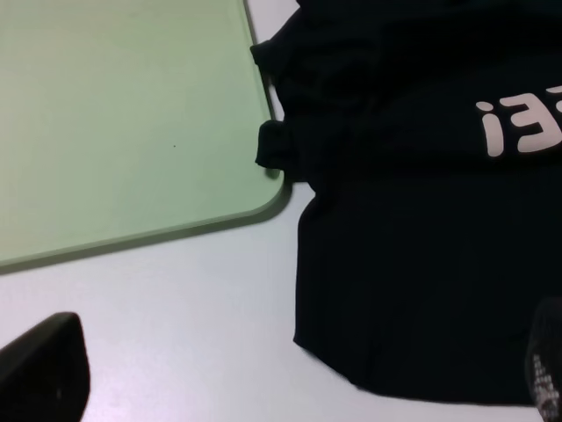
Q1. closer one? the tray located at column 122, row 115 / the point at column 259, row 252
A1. The point at column 259, row 252.

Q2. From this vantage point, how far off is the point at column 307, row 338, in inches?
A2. 14.2 inches.

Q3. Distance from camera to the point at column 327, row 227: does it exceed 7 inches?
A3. Yes.

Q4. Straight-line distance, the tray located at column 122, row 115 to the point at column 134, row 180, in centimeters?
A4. 7.4 centimeters.

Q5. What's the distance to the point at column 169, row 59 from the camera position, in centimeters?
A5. 51.1 centimeters.

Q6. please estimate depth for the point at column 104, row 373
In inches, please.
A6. 14.3 inches.

